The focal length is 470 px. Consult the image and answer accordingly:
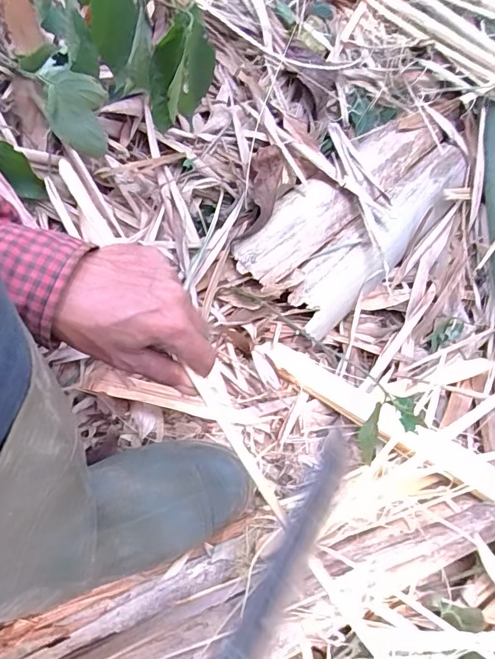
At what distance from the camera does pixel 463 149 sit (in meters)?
0.736

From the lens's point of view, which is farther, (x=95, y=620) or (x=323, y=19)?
(x=323, y=19)

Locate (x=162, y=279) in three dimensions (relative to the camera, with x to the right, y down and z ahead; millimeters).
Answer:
(-53, -31, 291)

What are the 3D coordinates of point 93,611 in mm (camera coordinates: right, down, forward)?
(-128, 236, 394)

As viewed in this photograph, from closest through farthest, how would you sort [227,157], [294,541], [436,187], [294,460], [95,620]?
[294,541] → [95,620] → [294,460] → [227,157] → [436,187]

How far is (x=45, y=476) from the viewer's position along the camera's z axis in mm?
211

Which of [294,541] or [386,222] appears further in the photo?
[386,222]

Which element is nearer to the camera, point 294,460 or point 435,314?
point 294,460

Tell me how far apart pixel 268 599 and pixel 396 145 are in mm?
643

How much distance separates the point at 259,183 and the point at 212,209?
0.070m

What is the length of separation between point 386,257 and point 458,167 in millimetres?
221

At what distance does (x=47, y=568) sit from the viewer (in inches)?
11.22

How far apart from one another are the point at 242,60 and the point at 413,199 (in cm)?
32.2

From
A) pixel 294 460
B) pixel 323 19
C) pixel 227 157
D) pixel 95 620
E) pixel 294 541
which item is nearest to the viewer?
pixel 294 541

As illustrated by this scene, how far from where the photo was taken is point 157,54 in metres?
0.347

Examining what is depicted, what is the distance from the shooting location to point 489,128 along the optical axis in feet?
2.391

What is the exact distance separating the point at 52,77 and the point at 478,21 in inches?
27.54

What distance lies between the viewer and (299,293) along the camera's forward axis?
1.867 feet

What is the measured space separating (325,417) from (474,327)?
236 mm

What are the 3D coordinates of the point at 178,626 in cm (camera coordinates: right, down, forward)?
(-5.6, 23.8, 37.8)

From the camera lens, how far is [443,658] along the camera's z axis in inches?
15.09

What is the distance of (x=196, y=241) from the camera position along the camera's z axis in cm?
56.8

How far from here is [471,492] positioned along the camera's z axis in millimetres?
467
